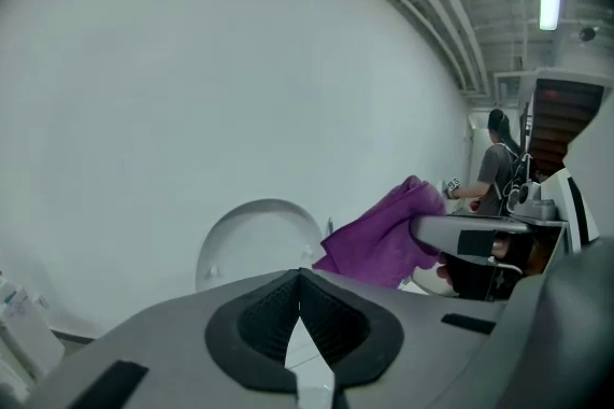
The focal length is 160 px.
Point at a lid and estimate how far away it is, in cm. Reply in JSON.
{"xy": [251, 242], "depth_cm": 39.9}
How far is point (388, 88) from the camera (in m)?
0.888
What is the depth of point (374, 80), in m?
0.817
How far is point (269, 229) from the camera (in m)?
0.418
